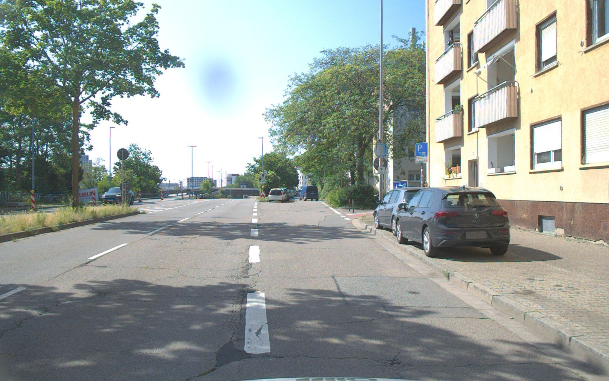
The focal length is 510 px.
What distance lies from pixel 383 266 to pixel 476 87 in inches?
505

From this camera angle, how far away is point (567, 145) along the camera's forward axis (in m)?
13.8

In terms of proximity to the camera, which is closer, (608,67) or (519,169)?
(608,67)

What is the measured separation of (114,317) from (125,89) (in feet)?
54.9

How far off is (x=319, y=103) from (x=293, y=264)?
31832 mm

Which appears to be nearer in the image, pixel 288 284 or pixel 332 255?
pixel 288 284

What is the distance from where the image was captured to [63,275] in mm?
8876

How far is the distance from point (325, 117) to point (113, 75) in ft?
82.8

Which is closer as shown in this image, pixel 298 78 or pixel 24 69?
pixel 24 69

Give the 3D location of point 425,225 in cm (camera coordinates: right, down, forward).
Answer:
(256, 80, 1132)

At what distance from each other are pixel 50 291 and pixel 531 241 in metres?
10.8

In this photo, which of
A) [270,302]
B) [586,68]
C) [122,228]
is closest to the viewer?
[270,302]

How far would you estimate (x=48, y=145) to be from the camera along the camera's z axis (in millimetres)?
52224

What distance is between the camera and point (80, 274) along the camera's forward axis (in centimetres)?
893

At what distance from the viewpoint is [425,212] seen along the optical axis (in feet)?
37.5

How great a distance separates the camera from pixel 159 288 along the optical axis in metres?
7.89

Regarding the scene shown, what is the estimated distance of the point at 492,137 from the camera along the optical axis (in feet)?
64.1

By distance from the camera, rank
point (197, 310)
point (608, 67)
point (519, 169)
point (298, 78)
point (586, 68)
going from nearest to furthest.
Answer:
point (197, 310)
point (608, 67)
point (586, 68)
point (519, 169)
point (298, 78)

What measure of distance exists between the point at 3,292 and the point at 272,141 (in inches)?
1447

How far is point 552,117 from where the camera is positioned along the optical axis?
14726 mm

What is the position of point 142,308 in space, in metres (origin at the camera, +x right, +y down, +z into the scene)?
(-2.14, 1.48, 6.56)

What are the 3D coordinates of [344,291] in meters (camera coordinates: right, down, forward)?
(0.53, 1.52, 7.83)

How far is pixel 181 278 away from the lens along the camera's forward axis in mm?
8611
